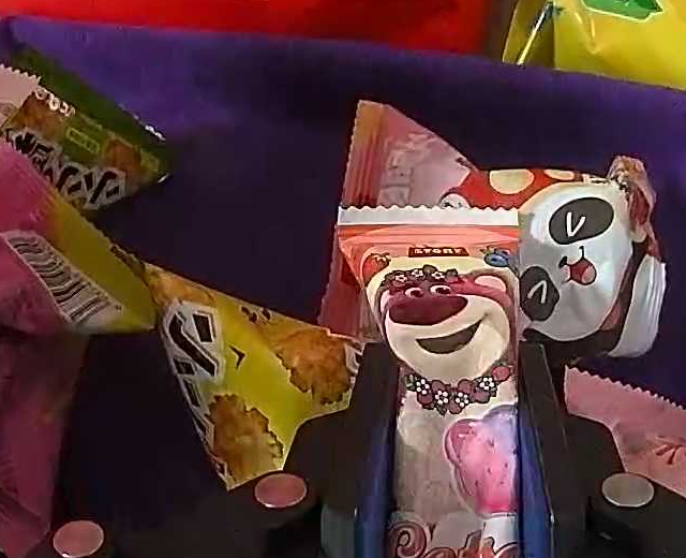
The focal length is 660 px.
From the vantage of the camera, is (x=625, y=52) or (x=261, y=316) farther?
(x=625, y=52)

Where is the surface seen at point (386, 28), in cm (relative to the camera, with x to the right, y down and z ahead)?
(1.3, -8.2, 20.7)

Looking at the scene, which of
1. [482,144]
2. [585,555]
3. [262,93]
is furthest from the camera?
[262,93]

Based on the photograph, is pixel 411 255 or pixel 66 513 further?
pixel 66 513

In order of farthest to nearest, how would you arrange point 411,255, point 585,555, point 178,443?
point 178,443 → point 411,255 → point 585,555

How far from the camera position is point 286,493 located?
83mm

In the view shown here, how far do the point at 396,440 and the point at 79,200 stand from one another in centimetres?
15.6

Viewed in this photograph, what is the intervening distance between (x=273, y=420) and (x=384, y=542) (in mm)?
41

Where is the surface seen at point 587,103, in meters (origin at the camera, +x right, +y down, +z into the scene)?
(0.075, -0.054, 0.190)

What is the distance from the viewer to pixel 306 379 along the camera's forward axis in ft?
0.416

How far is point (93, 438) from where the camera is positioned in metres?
0.182

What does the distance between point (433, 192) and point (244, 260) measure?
0.253 ft

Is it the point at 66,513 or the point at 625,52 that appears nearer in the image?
the point at 66,513

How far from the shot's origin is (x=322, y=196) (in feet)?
0.709

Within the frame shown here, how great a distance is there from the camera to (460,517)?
0.298 ft

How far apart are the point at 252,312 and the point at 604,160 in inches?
4.97

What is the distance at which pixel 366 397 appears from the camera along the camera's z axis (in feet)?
0.339

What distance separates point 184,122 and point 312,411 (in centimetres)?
15.5

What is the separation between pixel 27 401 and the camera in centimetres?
16.5

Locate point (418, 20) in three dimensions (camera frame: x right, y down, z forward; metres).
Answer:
(0.023, -0.083, 0.201)

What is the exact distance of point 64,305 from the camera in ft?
0.537

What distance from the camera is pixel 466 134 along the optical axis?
20.8 cm

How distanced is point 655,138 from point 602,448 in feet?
0.436
